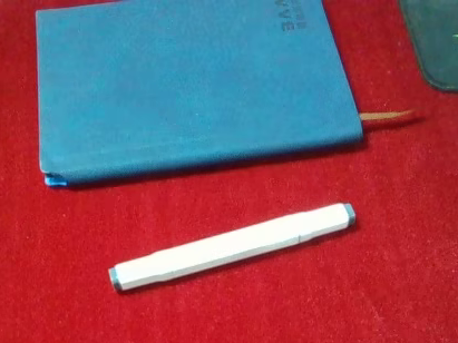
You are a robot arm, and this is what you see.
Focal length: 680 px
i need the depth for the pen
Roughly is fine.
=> roughly 40 centimetres
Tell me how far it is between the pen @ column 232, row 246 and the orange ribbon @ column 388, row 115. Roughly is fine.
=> roughly 14 centimetres
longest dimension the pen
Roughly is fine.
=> roughly 15 centimetres
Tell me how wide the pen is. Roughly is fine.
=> roughly 2 centimetres
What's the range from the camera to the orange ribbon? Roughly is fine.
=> roughly 45 centimetres
